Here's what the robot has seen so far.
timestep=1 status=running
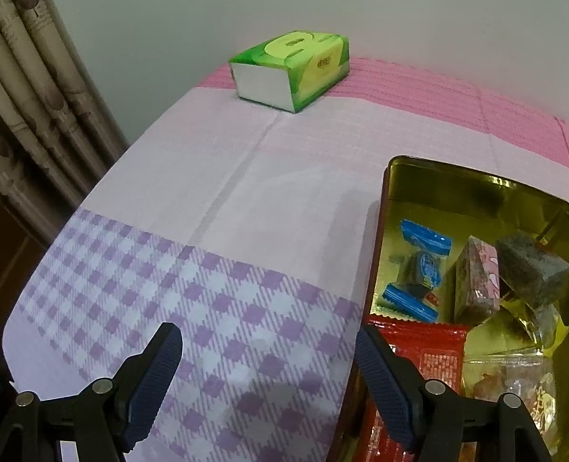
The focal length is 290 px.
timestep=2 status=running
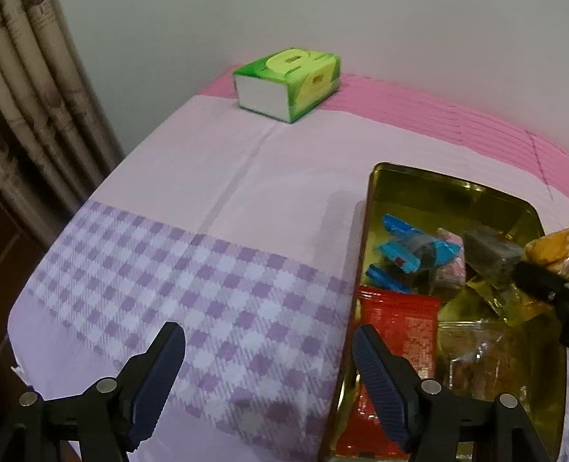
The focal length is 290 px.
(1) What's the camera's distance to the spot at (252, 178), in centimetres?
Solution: 32.4cm from the camera.
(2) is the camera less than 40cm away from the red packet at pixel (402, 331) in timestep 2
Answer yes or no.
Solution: Yes.
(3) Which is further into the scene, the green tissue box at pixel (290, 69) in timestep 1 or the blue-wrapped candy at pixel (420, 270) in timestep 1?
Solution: I think the green tissue box.
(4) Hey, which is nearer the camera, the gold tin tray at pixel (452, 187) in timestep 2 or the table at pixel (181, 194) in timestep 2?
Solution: The gold tin tray, it seems.
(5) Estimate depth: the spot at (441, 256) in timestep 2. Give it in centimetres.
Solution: 20.3cm or so.
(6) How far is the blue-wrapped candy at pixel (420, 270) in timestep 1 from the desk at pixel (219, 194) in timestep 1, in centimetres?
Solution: They're about 19.0cm apart.
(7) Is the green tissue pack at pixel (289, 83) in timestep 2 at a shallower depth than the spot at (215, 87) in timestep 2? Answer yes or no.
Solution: Yes.
